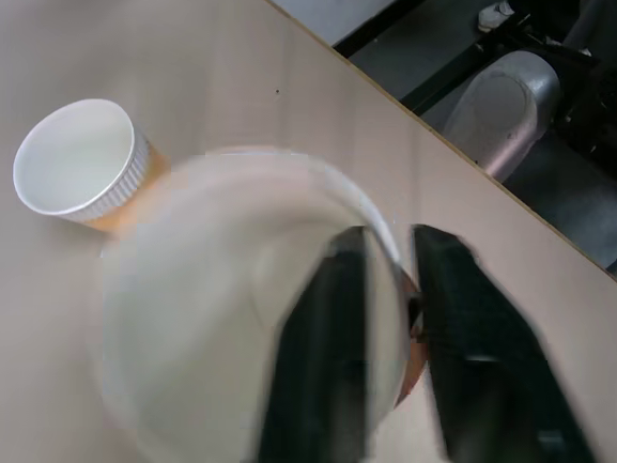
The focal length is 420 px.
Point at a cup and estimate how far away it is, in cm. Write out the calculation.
Position in the image: (65, 163)
Edges: (46, 214), (126, 115)
Size in pixels = sqrt((126 - 46)**2 + (214 - 115)**2) = 127 px
Real size ~ 6.6 cm
Depth = focal length * real size / size in pixels = 420 * 6.6 / 127 = 21.8 cm
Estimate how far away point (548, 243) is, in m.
0.250
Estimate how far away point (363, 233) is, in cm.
8.9
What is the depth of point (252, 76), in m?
0.324
